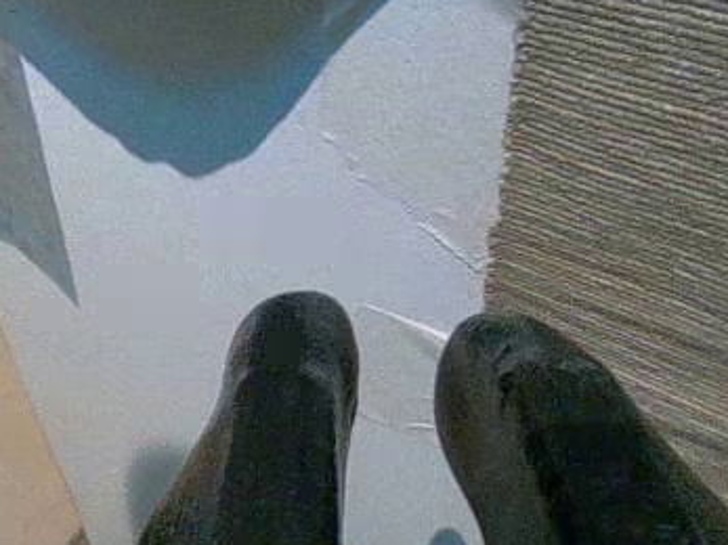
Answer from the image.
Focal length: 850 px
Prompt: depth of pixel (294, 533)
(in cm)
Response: 6.1 centimetres

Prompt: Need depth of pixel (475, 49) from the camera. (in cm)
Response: 13.8 centimetres

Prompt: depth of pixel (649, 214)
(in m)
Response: 0.129 metres

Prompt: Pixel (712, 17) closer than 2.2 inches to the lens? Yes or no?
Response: no

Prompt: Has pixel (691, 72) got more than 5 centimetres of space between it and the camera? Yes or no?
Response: yes

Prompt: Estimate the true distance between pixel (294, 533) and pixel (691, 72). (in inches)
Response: 3.2 inches

